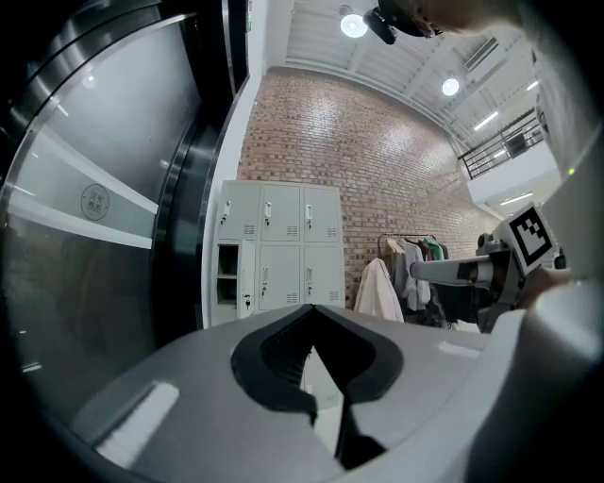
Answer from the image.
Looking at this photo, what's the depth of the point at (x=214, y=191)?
Approximately 84.0 cm.
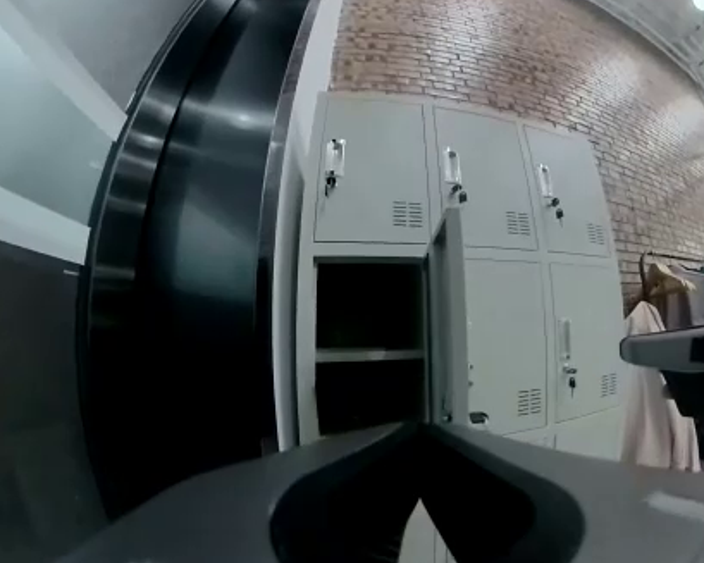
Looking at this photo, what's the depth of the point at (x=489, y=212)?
Approximately 58.6 cm.
